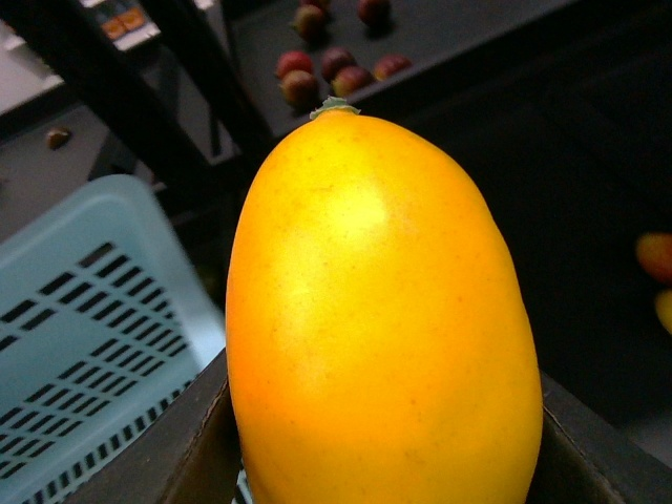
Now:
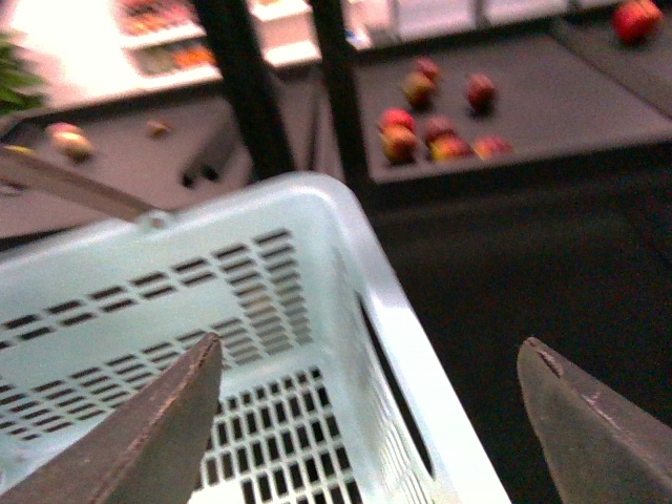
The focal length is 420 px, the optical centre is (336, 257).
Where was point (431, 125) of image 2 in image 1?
[326, 60]
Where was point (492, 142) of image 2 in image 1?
[390, 62]
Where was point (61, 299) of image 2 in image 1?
out of view
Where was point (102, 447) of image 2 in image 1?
on the gripper
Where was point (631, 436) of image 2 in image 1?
on the gripper
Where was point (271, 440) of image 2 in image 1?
hidden
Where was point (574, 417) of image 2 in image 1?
on the gripper
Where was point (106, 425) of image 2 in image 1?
on the gripper
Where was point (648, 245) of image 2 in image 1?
[558, 130]
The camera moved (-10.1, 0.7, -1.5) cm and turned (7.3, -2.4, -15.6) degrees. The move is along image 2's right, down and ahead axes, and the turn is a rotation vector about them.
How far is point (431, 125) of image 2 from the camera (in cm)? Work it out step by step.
Match in image 1: (326, 60)
Lens distortion: small
Corrected for the turn = (326, 60) rotated by (-7.3, 2.4, 15.6) degrees = (387, 128)
Shift in x = 387 - 431 = -44 px
Pixels from centre = 387 - 336 = 51 px
Depth = (focal length · move right - pixels from centre · move ahead) / shift = (420 · (-10.1) - 51 · (-1.5)) / (-44) = (-4242 - (-76.5)) / (-44) = -4165.5 / (-44) = 94.7 cm
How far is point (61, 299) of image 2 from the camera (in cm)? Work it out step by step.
Match in image 1: out of view, so can't triangulate
Depth ≈ 28.1 cm
